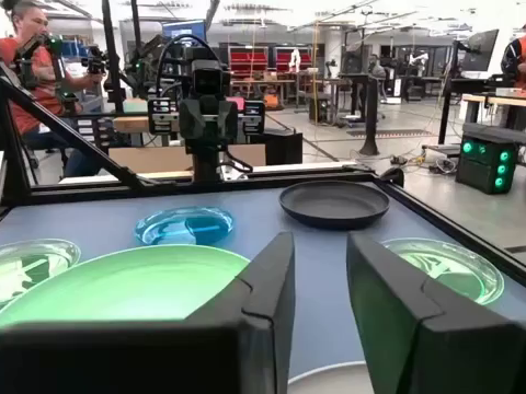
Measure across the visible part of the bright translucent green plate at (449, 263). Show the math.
True span ≈ 14.0 cm
Edge pixels: (408, 238), (501, 293)
Span in the image = √((501 - 408)² + (293 - 238)²) = 108 px
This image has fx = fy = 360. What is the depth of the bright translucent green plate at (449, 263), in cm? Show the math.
Depth = focal length · true span / span in the image = 360 · 14.0 / 108 = 46.7 cm
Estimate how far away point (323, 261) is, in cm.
46.5
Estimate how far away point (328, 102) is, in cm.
502.1
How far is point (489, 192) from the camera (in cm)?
299.5
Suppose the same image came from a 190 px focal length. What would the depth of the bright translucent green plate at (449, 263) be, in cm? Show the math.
Depth = focal length · true span / span in the image = 190 · 14.0 / 108 = 24.6 cm
